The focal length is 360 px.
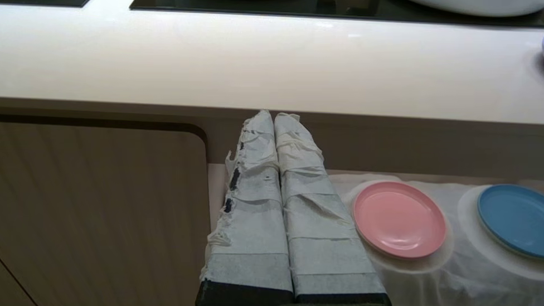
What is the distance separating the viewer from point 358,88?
1.541 ft

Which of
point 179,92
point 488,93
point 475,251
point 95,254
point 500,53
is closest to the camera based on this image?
point 179,92

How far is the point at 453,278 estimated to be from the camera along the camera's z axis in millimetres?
777

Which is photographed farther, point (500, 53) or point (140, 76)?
point (500, 53)

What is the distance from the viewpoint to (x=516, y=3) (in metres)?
0.636

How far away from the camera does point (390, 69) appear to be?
20.12 inches

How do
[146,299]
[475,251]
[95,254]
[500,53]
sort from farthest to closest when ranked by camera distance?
[475,251]
[146,299]
[95,254]
[500,53]

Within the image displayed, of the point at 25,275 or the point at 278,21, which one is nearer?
the point at 278,21

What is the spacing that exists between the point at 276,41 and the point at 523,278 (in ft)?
2.289

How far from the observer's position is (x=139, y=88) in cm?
43.5

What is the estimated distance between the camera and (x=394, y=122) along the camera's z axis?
438 millimetres

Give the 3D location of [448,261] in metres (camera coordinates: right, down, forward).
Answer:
(0.368, 0.226, 0.788)

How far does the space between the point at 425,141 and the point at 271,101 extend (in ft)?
0.642

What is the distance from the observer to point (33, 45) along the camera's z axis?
0.497 metres

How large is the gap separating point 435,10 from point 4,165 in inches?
29.85

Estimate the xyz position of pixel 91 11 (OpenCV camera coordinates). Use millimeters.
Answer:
(-310, -244, 593)

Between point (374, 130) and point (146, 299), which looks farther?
point (146, 299)

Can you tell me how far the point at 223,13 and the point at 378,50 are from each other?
26.6cm

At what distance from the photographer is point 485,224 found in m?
0.845

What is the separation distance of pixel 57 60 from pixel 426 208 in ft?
2.584

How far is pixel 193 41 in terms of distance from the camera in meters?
0.536

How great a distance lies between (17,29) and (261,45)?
38.4 centimetres

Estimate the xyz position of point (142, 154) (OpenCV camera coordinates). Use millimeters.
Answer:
(-168, 2, 461)
